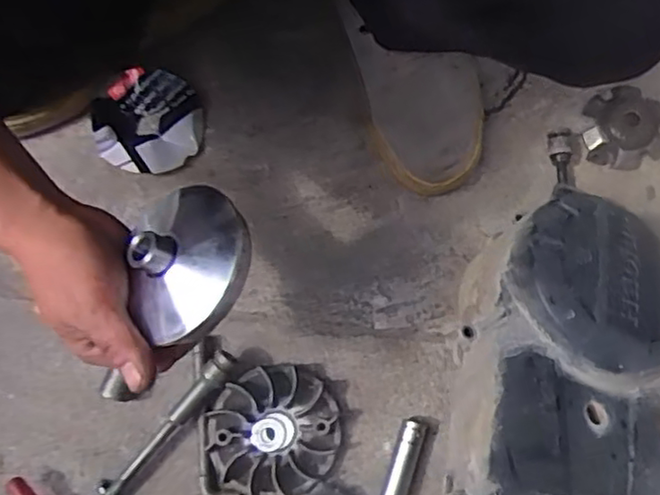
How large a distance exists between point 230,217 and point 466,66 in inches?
12.09

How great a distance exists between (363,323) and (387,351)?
0.107 feet

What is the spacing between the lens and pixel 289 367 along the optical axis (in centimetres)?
57.2

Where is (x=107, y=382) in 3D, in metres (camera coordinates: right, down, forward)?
(-0.181, 0.112, 0.585)

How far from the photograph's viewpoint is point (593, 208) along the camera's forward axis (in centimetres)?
47.3

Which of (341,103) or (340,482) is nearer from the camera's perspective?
(340,482)

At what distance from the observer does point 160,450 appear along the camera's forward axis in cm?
58.1

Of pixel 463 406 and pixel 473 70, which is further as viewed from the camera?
pixel 473 70

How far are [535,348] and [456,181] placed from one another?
0.215m

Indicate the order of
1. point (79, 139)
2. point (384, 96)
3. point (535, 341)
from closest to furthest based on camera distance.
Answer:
1. point (535, 341)
2. point (384, 96)
3. point (79, 139)

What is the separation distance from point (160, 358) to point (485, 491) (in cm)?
21.6

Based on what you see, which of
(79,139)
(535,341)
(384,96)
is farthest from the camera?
(79,139)

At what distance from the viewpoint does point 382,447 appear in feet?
1.858

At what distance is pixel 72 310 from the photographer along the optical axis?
1.369ft

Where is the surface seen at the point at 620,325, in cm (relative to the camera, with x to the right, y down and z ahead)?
(19.0, 5.1, 42.0)

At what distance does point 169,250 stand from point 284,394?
0.199 m

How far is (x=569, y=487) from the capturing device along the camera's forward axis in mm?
389

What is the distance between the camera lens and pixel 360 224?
0.622 metres

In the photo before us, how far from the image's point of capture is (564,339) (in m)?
0.424

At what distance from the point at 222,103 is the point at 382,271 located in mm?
220

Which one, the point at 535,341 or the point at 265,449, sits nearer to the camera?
the point at 535,341

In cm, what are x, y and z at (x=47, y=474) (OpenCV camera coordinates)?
(-23.4, 19.1, 59.6)

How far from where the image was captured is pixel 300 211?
0.626m
